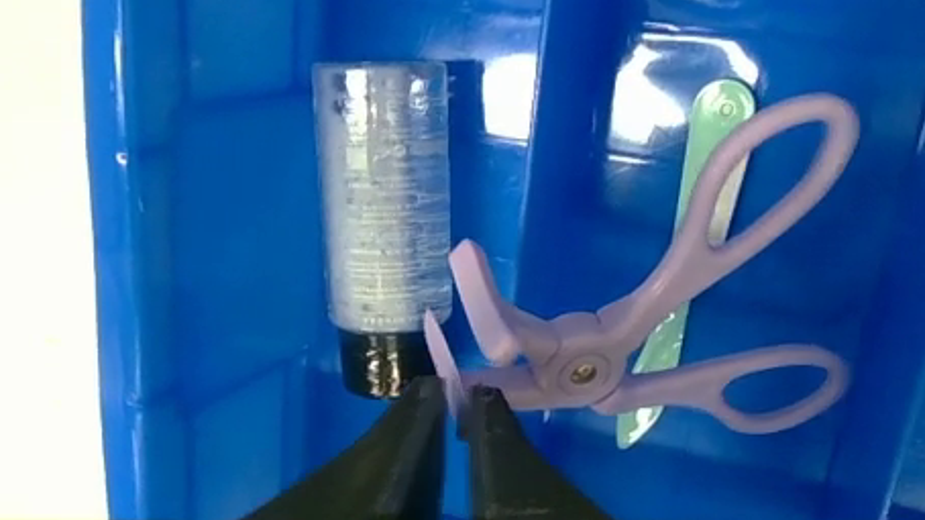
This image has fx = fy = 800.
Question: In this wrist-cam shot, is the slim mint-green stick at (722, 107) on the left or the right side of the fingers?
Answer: That's right.

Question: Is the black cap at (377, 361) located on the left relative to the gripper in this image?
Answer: yes

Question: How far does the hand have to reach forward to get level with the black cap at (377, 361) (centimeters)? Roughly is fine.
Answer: About 5 cm.

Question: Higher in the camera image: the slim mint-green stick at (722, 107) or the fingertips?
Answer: The slim mint-green stick at (722, 107) is higher in the camera image.

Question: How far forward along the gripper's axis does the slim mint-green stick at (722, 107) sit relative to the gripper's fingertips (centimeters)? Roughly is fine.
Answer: 9 cm or so.

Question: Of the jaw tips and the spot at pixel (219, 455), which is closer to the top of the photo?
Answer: The jaw tips are closer to the top edge than the spot at pixel (219, 455).

